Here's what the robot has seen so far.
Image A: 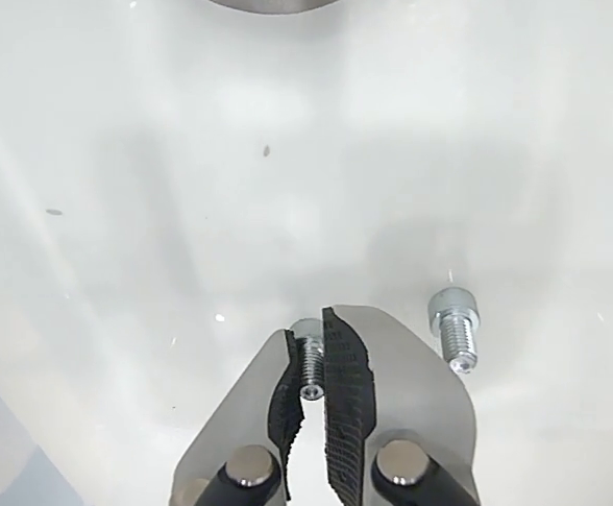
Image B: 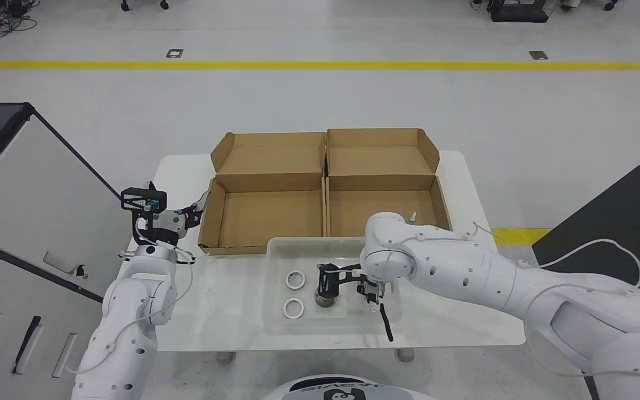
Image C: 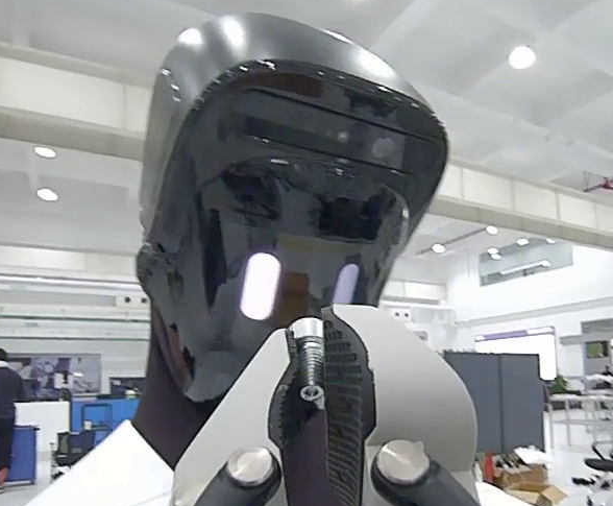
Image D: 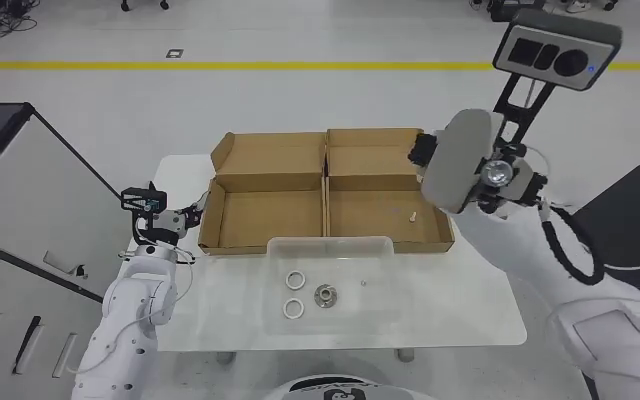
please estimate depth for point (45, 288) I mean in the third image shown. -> Roughly 679.3 centimetres from the viewpoint.
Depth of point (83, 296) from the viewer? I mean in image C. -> The depth is 687.9 centimetres.
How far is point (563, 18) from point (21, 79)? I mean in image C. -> roughly 461.3 centimetres
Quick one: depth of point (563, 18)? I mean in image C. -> It's about 440.0 centimetres away.
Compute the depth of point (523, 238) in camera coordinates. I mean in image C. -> Roughly 649.0 centimetres from the viewpoint.
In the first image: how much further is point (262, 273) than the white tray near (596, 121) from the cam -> Roughly 3.3 centimetres.
